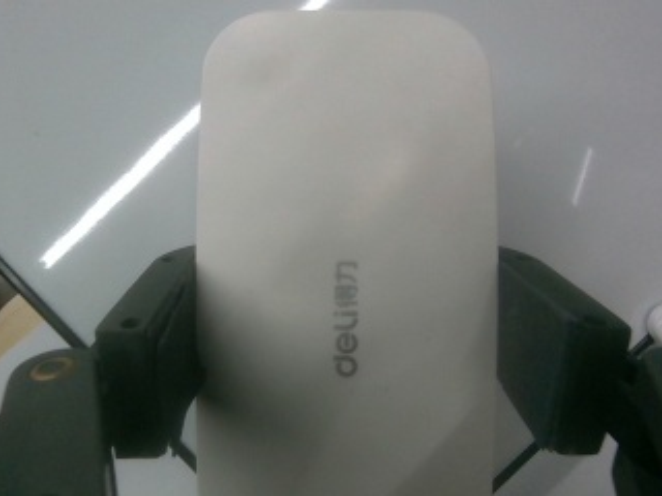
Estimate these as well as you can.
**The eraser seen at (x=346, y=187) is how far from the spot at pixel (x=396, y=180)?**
Roughly 0.4 in.

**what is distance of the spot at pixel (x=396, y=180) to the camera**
Roughly 3.6 in.

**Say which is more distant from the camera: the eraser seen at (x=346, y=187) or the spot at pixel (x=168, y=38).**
The spot at pixel (x=168, y=38).

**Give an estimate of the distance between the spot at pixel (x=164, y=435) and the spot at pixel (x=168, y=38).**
Roughly 3.8 in.

